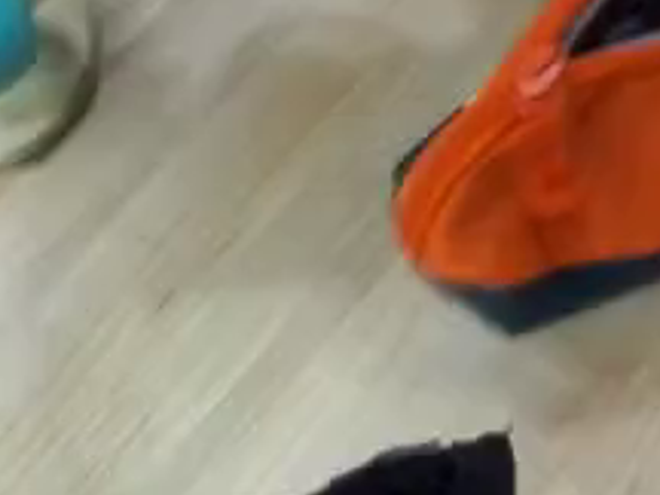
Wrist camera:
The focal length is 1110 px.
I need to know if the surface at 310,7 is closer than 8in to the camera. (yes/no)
no

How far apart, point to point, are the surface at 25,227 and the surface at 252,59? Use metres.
0.103m

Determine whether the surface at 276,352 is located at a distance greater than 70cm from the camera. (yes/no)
no

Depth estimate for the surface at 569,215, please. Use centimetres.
33.2cm

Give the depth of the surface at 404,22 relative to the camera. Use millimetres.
436mm

